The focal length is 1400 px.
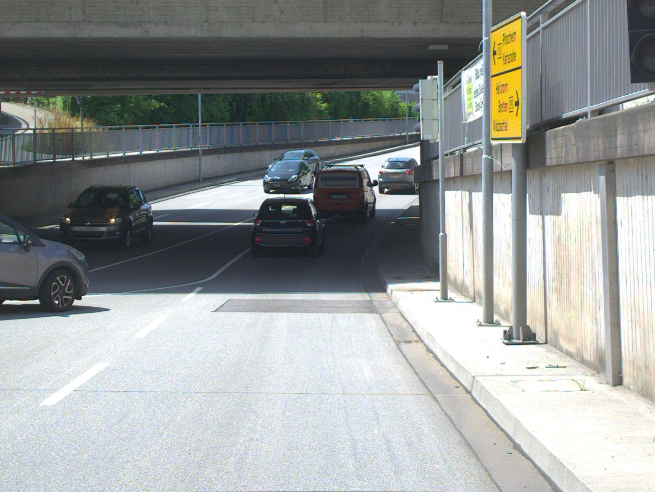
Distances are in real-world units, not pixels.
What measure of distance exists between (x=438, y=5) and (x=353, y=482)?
887 inches

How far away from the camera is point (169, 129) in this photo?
220 ft

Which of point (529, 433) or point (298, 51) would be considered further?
point (298, 51)

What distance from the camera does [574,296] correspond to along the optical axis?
13.6m

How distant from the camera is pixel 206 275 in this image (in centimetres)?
2887

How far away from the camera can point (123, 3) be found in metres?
28.7

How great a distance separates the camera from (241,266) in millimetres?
31661

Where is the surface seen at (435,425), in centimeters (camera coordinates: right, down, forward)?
(80, 132, 1037)

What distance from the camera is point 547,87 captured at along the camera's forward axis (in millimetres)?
15188

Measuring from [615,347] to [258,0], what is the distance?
1878 cm

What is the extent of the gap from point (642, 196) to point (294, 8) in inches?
771

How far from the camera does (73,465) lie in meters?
8.60

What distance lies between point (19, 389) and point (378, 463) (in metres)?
4.40

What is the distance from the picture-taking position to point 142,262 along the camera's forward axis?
32.5 meters

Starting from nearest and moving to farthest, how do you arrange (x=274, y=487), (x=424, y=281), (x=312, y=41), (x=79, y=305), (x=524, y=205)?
(x=274, y=487) < (x=524, y=205) < (x=79, y=305) < (x=424, y=281) < (x=312, y=41)

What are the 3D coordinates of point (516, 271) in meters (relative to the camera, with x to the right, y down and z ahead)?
(2.35, 0.31, 17.45)

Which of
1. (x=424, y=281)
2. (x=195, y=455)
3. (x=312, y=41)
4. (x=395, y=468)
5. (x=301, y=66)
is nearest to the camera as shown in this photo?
(x=395, y=468)

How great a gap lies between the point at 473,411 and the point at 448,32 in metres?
19.6

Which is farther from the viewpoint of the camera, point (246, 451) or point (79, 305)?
point (79, 305)

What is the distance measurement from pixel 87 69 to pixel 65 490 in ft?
105

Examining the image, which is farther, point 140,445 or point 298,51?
point 298,51

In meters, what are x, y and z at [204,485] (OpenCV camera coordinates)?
(-0.71, 1.37, 8.07)

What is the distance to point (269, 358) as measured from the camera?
49.0ft
